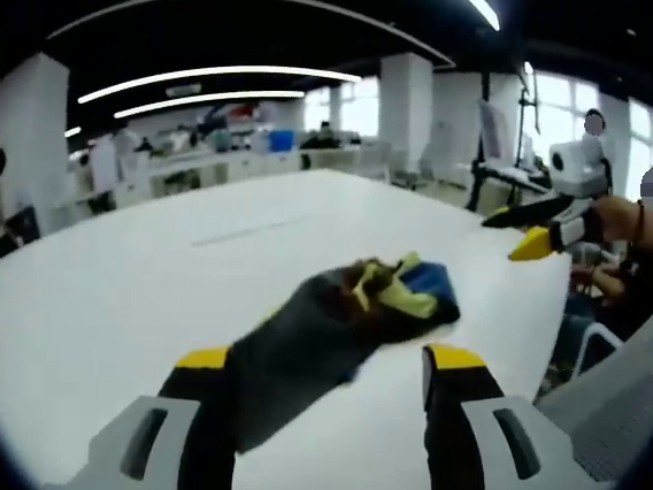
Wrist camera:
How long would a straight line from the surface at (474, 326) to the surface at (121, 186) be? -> 243.7 cm
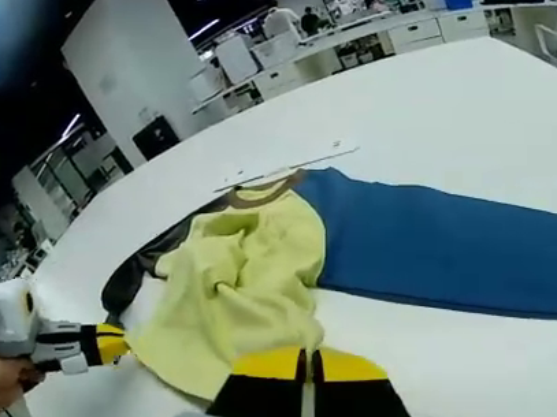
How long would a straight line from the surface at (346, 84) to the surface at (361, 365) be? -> 80.3 cm
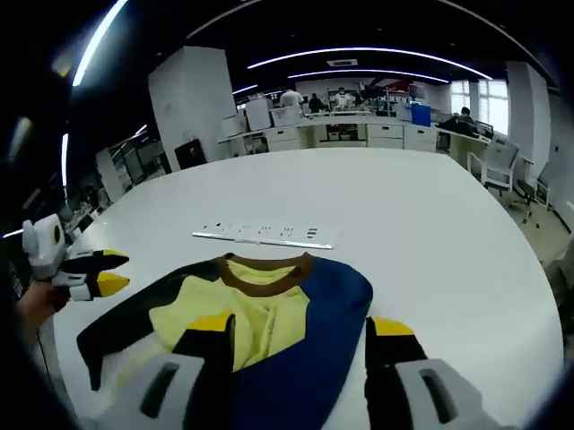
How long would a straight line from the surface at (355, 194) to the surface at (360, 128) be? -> 431.0 cm
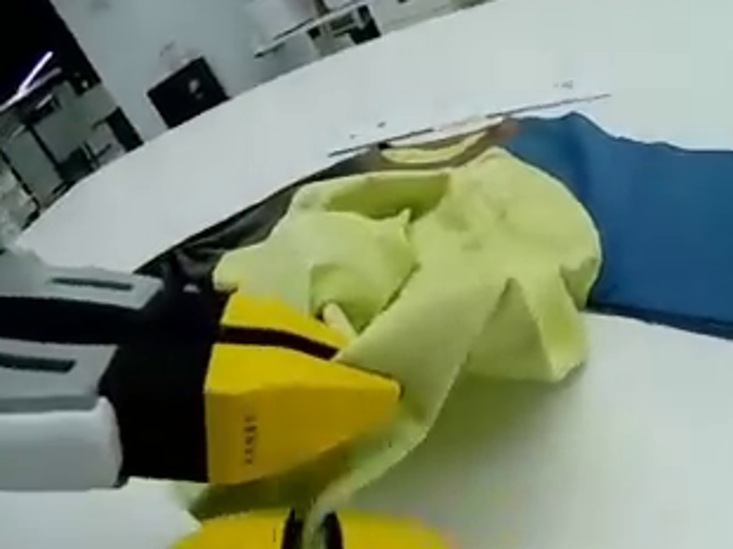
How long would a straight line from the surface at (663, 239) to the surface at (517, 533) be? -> 15.6 cm
